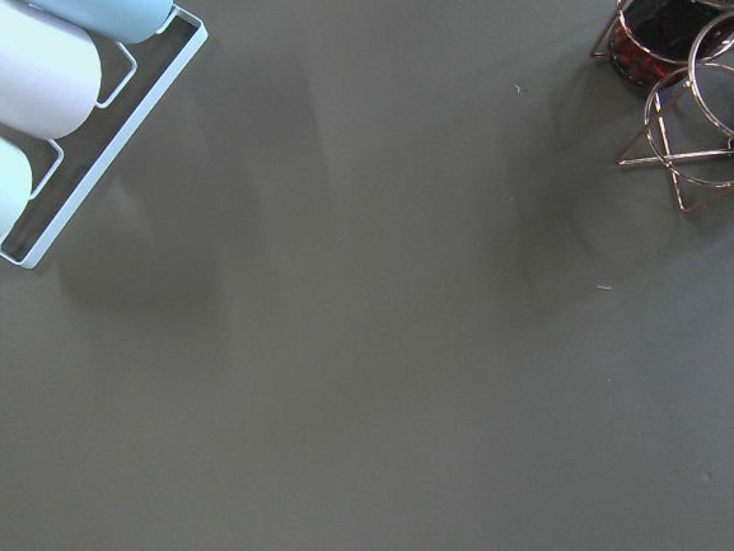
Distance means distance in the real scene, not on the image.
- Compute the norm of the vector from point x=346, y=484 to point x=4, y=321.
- 26.9 centimeters
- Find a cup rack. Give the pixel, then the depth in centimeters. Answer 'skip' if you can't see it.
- x=118, y=140, 44.7 centimeters
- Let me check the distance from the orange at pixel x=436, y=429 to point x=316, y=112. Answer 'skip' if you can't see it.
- skip
